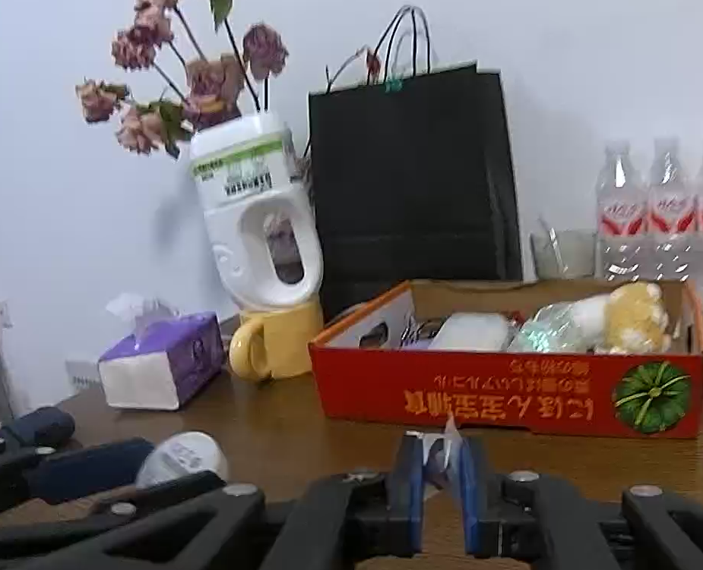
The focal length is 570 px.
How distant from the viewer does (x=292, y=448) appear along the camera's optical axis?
46.1cm

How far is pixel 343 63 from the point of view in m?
0.804

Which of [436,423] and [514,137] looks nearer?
[436,423]

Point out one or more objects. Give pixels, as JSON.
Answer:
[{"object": "small crinkly scrap", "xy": [444, 442]}]

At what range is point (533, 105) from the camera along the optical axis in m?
0.686

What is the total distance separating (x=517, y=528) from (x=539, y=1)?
72.5 cm

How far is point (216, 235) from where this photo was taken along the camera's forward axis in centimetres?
60.6

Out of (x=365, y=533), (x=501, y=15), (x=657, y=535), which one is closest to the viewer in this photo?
(x=657, y=535)

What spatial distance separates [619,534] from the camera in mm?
77

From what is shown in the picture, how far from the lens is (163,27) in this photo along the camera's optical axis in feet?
2.142

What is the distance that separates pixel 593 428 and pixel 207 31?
34.61 inches

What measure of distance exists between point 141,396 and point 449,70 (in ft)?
1.654

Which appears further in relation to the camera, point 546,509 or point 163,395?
point 163,395

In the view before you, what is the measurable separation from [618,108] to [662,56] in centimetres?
9.2

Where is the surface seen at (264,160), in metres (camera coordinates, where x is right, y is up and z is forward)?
(-0.093, 0.130, 0.580)

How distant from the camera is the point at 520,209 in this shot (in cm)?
73.2

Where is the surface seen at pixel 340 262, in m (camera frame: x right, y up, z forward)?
(-0.015, 0.029, 0.763)

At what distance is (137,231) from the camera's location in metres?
1.135
